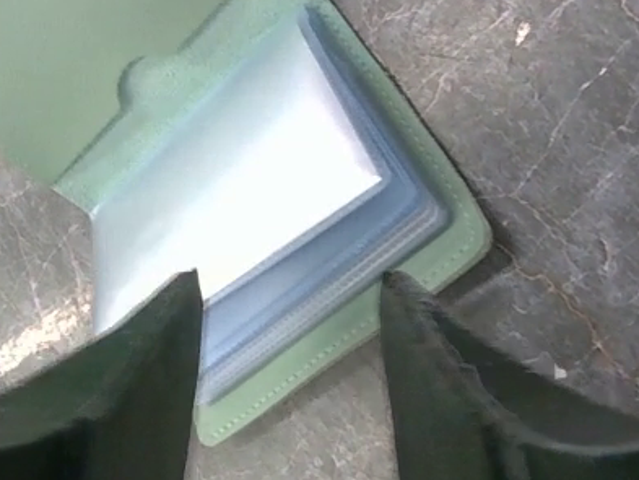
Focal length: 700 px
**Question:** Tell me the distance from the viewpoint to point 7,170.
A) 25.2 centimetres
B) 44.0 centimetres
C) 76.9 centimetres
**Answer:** A

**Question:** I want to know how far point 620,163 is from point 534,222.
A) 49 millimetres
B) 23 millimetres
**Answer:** B

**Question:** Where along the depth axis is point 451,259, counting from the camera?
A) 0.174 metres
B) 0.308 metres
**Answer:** A

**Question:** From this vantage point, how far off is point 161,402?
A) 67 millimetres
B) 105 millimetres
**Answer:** B

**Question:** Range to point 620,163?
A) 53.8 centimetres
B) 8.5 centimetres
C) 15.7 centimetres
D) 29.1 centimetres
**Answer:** C

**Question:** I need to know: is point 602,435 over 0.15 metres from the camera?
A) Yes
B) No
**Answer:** B

